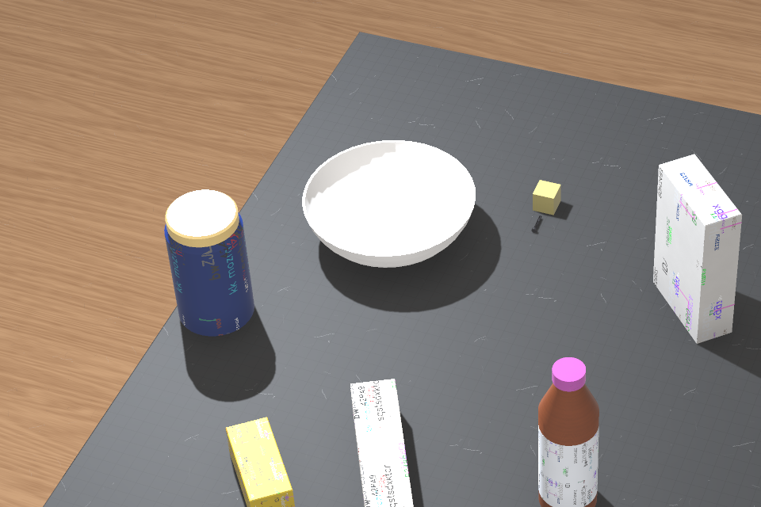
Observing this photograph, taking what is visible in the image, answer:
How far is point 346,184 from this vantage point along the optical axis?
2253 mm

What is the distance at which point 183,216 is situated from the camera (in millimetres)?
2053

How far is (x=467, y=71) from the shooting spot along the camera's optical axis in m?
2.424

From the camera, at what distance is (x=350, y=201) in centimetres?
225.0

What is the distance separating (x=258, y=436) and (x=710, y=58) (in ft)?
7.093

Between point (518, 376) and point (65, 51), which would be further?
point (65, 51)

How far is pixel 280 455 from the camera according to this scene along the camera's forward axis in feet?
6.418

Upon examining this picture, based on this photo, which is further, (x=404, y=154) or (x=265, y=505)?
(x=404, y=154)

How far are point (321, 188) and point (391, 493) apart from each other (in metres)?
0.443

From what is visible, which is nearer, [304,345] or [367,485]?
[367,485]

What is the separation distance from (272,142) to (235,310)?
1733mm

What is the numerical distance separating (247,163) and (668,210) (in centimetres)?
181.5

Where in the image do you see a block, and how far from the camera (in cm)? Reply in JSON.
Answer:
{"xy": [546, 197], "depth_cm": 222.1}

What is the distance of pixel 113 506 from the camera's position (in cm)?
197.0

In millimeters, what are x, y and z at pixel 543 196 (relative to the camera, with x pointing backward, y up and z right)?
(-2222, 62, 177)

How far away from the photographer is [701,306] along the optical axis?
2046 mm

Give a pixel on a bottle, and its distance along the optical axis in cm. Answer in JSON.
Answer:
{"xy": [568, 439], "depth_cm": 184.7}

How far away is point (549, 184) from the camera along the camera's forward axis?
2.234 m

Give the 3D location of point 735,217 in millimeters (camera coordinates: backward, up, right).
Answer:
(-1977, 35, 343)
